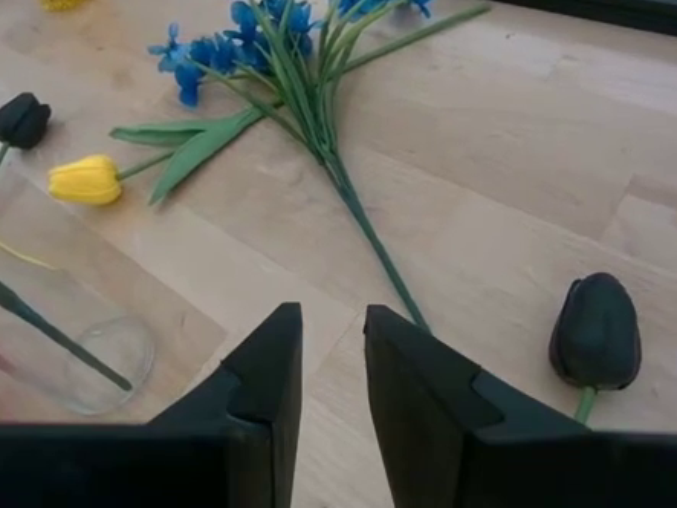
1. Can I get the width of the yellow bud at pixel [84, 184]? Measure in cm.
about 3.0 centimeters
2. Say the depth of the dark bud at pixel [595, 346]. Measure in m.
about 0.192 meters
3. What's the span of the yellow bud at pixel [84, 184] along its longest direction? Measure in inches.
about 1.6 inches
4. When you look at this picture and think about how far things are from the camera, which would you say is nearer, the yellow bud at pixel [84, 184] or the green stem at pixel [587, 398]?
the green stem
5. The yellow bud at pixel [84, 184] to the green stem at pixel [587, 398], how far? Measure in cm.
about 29.7 centimeters
